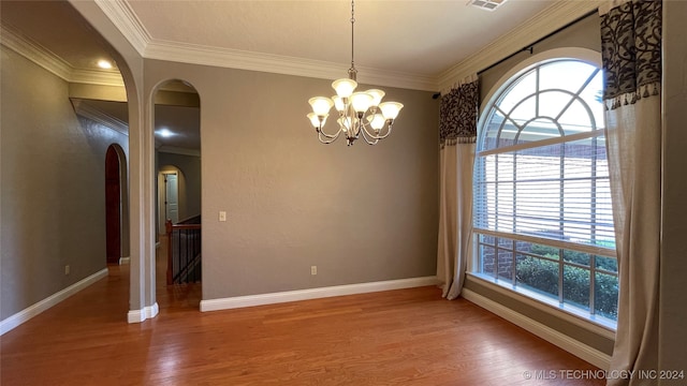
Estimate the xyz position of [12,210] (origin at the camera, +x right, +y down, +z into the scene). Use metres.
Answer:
(-3.42, 0.18, 2.98)

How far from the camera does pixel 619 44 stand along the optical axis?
2039 millimetres

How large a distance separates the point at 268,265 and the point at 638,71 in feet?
12.5

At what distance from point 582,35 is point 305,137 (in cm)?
289

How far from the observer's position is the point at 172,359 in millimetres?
2434

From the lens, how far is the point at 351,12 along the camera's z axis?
8.61 feet

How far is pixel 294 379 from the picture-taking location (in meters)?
2.20

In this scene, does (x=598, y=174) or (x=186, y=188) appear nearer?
(x=598, y=174)

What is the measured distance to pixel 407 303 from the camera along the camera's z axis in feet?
11.9

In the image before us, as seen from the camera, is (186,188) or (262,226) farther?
(186,188)

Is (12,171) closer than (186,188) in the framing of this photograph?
Yes

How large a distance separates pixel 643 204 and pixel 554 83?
145cm

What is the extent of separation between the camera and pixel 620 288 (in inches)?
80.7

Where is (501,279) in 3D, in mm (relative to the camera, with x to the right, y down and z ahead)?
(1881, 1026, 3434)

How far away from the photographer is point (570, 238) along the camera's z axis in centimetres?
261

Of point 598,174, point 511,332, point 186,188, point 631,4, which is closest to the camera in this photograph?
point 631,4

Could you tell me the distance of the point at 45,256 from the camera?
11.4 ft

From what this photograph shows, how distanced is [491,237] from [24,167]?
17.7 feet

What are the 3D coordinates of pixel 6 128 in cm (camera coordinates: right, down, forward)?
(-339, -65, 291)

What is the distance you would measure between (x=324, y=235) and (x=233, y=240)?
1.14 m

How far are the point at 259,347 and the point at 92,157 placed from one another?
4.22 m

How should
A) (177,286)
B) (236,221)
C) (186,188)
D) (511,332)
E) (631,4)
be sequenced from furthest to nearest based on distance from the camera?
(186,188)
(177,286)
(236,221)
(511,332)
(631,4)

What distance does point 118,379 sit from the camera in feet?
7.16
